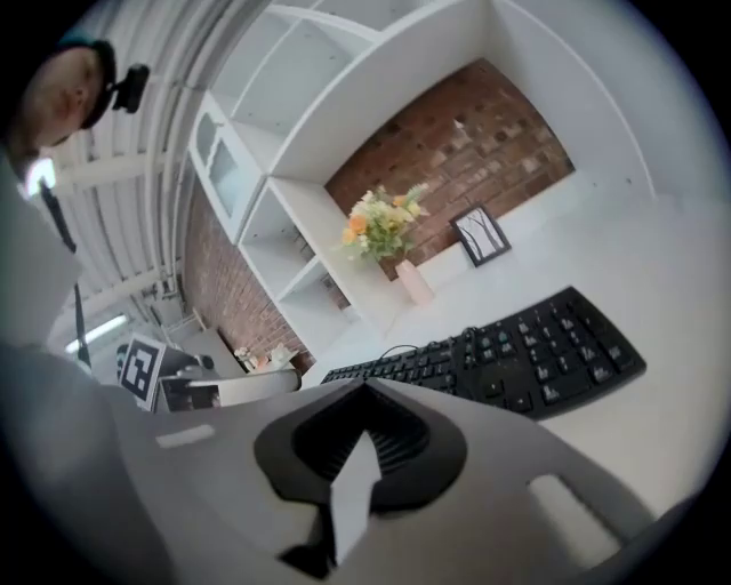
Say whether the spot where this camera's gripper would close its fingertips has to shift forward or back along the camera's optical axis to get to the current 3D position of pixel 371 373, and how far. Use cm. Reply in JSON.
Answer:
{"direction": "forward", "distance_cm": 15.6}

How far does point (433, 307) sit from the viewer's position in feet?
1.279

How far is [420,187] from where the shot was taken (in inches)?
13.44

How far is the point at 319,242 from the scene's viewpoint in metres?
0.383

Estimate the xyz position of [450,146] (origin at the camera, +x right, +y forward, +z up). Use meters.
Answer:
(0.258, 0.408, 0.458)

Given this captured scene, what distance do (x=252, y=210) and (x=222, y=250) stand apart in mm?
1086

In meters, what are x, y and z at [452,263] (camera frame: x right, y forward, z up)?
(0.252, 0.474, 0.093)

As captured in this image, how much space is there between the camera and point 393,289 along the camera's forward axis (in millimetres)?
565

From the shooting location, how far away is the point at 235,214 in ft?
1.393

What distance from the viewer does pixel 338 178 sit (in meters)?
0.582

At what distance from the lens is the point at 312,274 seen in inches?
18.95

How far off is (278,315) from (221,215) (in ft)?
2.502

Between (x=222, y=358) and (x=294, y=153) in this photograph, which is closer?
(x=294, y=153)

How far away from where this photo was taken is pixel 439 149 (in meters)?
0.425

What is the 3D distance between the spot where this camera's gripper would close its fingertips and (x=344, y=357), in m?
0.369

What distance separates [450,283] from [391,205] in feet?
0.846

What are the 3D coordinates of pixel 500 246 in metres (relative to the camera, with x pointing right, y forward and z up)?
(0.348, 0.377, 0.127)

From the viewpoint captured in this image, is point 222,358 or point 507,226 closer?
point 507,226

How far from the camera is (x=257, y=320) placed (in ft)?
4.102

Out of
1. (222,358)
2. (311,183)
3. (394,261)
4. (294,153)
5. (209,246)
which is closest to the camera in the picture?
(294,153)

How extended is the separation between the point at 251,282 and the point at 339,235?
3.156 ft

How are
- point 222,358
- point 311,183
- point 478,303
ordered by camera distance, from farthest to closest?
1. point 222,358
2. point 311,183
3. point 478,303

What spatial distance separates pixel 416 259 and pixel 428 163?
1.068ft

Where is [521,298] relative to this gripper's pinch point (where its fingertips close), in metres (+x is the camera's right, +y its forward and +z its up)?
(0.238, 0.102, 0.047)

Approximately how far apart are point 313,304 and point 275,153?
0.522 metres

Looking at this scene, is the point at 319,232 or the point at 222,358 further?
the point at 222,358

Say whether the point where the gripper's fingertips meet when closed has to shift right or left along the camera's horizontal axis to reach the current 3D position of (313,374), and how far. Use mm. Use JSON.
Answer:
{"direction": "left", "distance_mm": 151}
